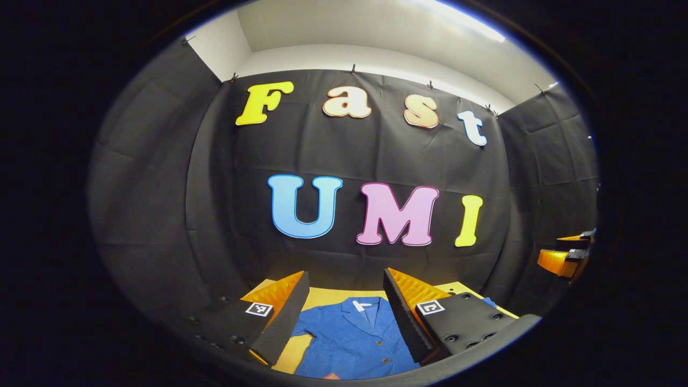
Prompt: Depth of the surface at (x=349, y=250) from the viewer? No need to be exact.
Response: Approximately 72 cm.

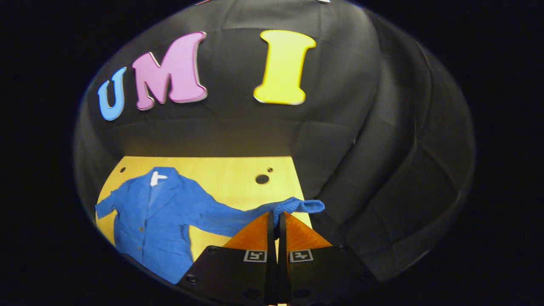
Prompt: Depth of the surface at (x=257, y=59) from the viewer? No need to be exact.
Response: Approximately 30 cm.

